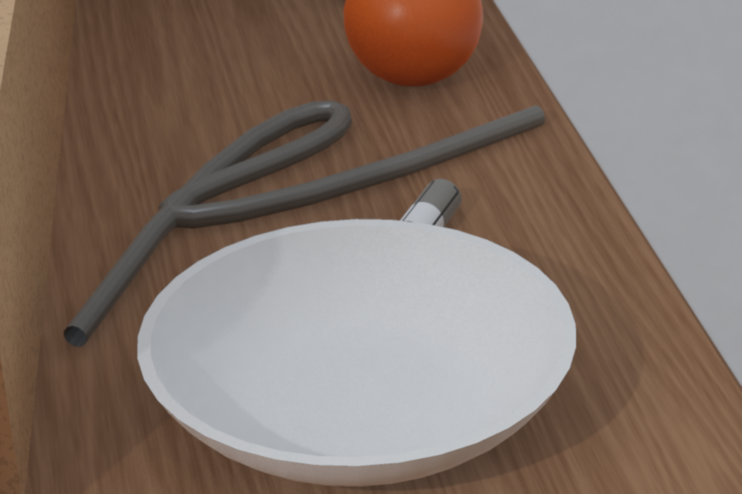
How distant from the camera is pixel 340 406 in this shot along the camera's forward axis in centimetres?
45.6

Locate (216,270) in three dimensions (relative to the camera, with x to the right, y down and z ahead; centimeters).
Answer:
(-3.8, 0.6, 47.7)

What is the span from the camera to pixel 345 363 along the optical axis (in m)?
0.471

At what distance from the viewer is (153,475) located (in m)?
0.442

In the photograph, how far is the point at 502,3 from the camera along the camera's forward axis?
2346 millimetres

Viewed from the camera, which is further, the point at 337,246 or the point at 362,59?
the point at 362,59

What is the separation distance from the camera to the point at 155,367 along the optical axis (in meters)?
0.440

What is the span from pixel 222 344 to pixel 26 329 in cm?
4.7

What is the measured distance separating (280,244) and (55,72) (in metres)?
0.127

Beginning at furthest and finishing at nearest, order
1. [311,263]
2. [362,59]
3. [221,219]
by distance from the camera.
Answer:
[362,59]
[221,219]
[311,263]

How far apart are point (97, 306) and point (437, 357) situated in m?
0.089

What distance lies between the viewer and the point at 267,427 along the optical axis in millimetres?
450

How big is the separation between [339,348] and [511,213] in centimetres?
8.4

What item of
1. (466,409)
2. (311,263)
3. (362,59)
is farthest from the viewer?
(362,59)

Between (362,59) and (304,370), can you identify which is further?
(362,59)

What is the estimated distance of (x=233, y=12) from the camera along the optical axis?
65.6 centimetres

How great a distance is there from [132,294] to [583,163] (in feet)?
0.457

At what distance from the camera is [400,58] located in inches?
22.97

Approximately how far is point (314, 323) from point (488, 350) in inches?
1.79

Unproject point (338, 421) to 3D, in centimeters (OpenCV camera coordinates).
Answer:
(-0.7, 4.0, 45.1)

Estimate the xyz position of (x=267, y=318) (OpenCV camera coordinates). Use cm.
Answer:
(-2.6, 1.8, 48.0)

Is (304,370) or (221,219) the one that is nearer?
(304,370)

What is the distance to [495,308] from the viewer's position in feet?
1.554
